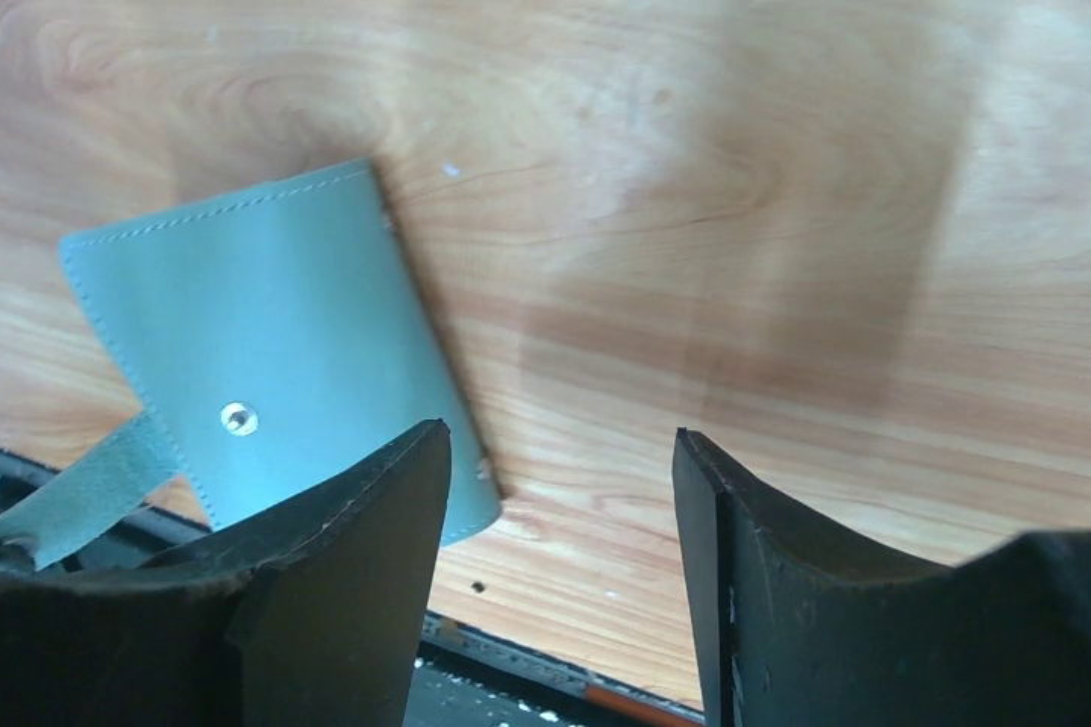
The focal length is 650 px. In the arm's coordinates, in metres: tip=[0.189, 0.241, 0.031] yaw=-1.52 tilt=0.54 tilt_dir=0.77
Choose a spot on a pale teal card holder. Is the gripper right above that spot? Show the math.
Pale teal card holder: pixel (244, 291)
Spot straight below the gripper: (589, 397)
Gap right in the image ≈ -0.074 m
Gap up in the image ≈ 0.031 m
Image right, in the arm's axes = (cos(yaw), sin(yaw)) = (cos(-1.52), sin(-1.52)) = (0.051, -0.999)
Image up, in the arm's axes = (-sin(yaw), cos(yaw)) = (0.999, 0.051)
Move = gap right × image right + gap up × image up = -0.074 × (0.051, -0.999) + 0.031 × (0.999, 0.051) = (0.027, 0.076) m
Target = tip + move = (0.189, 0.241) + (0.027, 0.076) = (0.216, 0.317) m
Distance to move = √(0.027² + 0.076²) = 0.081 m
Lined up (within 0.02 m)? 0.081 ≥ 0.02, so no
